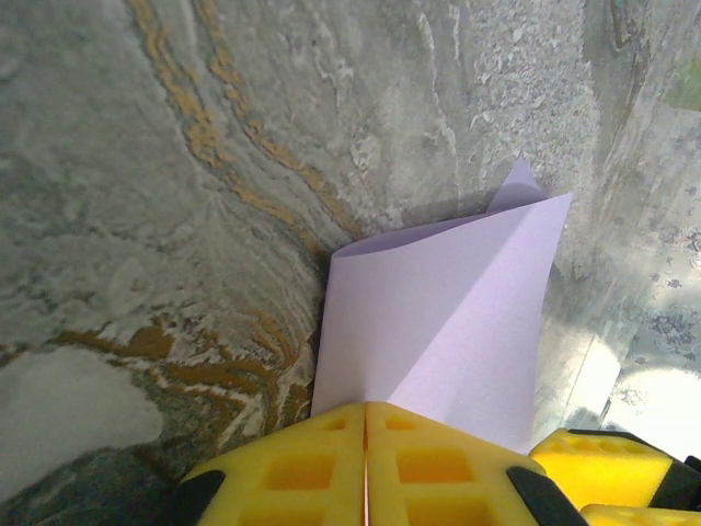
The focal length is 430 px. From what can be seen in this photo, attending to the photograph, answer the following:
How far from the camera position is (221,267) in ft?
0.18

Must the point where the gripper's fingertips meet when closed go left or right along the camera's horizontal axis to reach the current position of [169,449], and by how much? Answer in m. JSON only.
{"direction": "left", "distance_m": 0.028}

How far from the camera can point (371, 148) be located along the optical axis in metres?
0.07

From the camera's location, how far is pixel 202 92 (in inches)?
1.83

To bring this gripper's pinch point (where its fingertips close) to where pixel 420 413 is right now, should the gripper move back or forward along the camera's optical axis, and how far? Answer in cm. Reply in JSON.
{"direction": "forward", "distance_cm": 2.3}

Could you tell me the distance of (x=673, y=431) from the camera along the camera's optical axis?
1.888 ft

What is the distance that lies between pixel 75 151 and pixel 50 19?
0.01 metres

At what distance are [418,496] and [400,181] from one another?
5.0 centimetres

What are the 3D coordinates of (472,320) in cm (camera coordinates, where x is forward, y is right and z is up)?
(12.0, 3.3, -1.6)

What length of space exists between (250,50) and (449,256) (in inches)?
2.49

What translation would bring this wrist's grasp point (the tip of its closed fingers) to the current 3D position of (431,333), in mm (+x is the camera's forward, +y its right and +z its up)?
(11, 17, 18)

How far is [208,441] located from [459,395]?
8.8cm

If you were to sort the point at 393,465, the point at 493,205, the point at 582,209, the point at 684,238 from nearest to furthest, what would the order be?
the point at 393,465 < the point at 493,205 < the point at 582,209 < the point at 684,238

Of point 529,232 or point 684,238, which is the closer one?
point 529,232

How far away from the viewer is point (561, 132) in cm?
12.5

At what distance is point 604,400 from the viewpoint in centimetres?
51.9

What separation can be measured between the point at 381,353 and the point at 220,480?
0.04 m

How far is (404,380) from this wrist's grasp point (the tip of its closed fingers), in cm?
1.6

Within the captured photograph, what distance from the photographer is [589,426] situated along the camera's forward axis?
500mm

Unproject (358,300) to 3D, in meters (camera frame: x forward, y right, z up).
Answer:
(0.079, 0.001, -0.007)

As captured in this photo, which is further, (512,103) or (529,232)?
(529,232)

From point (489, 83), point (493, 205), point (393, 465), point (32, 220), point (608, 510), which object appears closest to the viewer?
point (32, 220)

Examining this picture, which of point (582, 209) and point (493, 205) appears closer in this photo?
point (493, 205)

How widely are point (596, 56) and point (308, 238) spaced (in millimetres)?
113

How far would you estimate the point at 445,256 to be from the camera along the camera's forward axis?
0.10 meters

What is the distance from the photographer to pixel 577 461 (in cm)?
16.7

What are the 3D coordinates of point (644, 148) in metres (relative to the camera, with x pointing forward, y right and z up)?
(0.212, 0.144, 0.057)
